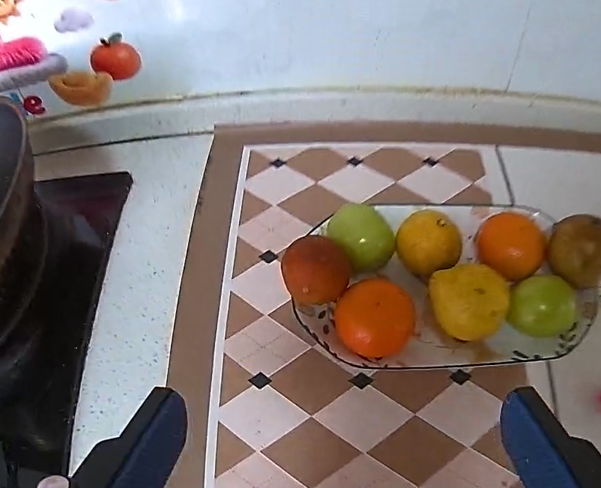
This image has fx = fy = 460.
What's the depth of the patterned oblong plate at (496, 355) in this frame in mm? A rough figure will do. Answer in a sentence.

It's about 340 millimeters away.

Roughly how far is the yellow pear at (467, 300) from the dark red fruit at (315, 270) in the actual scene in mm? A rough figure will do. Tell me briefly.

About 117 millimeters apart.

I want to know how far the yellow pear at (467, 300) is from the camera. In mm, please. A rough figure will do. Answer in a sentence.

The yellow pear at (467, 300) sits about 325 millimeters away.

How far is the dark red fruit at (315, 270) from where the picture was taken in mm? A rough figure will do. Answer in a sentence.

That's 342 millimeters.

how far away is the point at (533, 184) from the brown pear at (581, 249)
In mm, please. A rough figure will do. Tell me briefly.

Around 158 millimeters.

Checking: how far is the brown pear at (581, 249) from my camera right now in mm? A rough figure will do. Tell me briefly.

Around 322 millimeters.

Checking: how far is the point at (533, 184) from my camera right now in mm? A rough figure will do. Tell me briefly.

460 millimeters.

